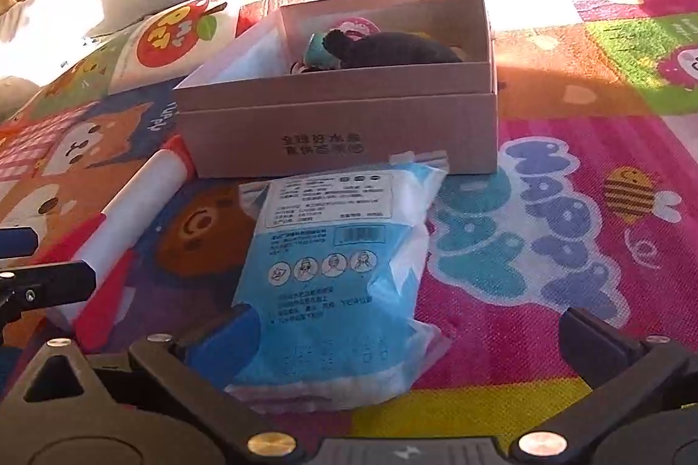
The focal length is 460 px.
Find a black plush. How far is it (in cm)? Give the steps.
Position in the image: (378, 47)
Edges: (325, 48), (455, 53)
Size in the image = √((455 - 325)² + (53 - 48)²) = 130 px
Actual size ≈ 7.5 cm
Depth = focal length · actual size / size in the image = 460 · 7.5 / 130 = 26.5 cm
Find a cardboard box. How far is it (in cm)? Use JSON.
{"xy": [248, 117], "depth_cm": 25.2}
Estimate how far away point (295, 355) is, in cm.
13.9
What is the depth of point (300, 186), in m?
0.179
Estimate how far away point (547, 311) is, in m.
0.179
